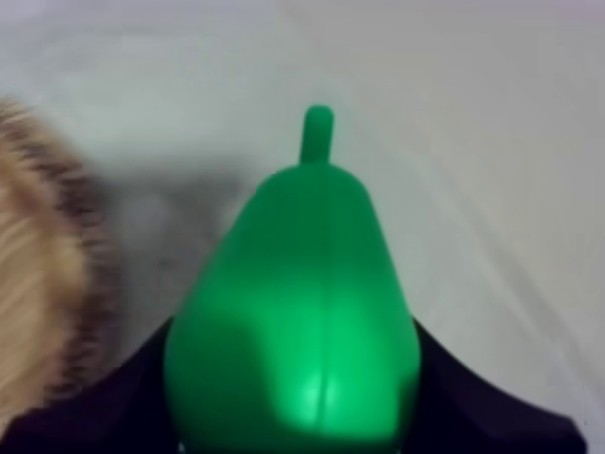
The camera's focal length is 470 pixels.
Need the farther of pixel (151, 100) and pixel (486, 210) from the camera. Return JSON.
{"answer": "pixel (486, 210)"}

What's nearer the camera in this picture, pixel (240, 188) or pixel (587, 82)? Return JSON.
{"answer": "pixel (587, 82)"}

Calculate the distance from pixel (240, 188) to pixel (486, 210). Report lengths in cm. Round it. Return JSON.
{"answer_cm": 25}

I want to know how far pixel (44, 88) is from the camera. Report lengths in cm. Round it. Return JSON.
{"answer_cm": 33}

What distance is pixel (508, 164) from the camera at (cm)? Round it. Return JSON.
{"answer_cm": 40}

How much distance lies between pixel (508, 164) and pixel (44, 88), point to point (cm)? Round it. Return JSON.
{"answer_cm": 41}

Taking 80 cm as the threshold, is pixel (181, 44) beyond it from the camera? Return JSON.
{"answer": false}

